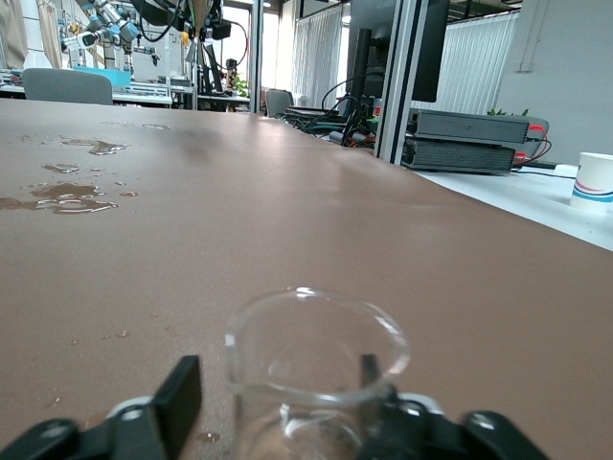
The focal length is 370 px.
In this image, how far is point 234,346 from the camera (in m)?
0.188

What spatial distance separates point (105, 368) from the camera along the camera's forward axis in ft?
0.546

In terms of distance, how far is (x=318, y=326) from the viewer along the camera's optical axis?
0.205 m

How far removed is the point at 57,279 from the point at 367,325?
195mm

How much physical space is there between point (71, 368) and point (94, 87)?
2530 millimetres

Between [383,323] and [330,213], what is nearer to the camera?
[383,323]

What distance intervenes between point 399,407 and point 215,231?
0.252m

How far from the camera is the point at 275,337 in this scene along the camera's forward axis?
19.2cm

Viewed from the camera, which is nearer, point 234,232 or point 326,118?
point 234,232

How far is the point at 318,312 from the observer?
219mm

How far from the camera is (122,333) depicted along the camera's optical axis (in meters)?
0.190

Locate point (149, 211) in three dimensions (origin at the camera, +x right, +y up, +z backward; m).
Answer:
(-0.157, 0.020, -0.365)

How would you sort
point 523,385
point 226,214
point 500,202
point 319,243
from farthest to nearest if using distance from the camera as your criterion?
point 500,202
point 226,214
point 319,243
point 523,385

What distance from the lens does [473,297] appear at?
0.260 m

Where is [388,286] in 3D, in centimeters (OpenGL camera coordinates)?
(5.7, -3.9, -26.5)

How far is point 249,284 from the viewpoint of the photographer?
9.80 inches

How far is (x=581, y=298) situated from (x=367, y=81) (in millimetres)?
1132

